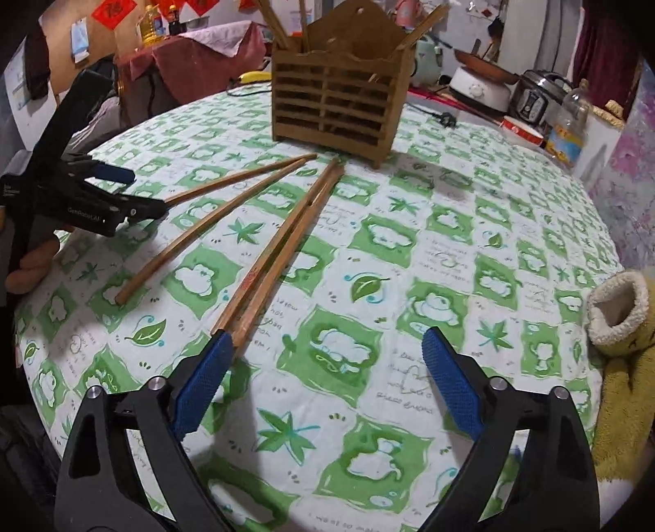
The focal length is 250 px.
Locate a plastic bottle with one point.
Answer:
(569,122)

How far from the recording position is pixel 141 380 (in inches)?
3.80

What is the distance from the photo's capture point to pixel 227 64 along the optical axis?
126.7 centimetres

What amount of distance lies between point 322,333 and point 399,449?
0.073 meters

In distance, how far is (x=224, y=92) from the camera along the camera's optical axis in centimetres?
50.7

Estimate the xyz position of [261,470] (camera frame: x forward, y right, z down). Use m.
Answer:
(0.080, -0.029, 0.092)

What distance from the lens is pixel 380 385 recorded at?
0.113m

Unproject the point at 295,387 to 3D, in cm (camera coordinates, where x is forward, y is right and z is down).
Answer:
(11.0, -1.6, 6.0)

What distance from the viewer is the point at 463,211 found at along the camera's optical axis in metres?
0.213

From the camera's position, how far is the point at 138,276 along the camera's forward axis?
0.137 meters

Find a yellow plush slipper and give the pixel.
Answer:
[617, 310]

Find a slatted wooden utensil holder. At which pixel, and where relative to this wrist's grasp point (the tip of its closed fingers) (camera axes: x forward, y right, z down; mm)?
(339,107), offset (94, 11, -195)

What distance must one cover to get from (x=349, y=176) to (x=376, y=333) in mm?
161

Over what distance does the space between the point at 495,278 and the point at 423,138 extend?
0.866 feet

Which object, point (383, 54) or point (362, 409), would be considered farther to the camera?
point (383, 54)

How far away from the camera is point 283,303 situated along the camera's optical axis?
141 millimetres

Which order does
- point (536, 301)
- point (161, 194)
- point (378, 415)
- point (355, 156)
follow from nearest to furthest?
point (378, 415) < point (536, 301) < point (161, 194) < point (355, 156)

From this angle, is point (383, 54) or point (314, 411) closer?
point (314, 411)

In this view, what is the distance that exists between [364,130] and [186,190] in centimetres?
18.6

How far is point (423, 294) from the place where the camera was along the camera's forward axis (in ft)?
0.495
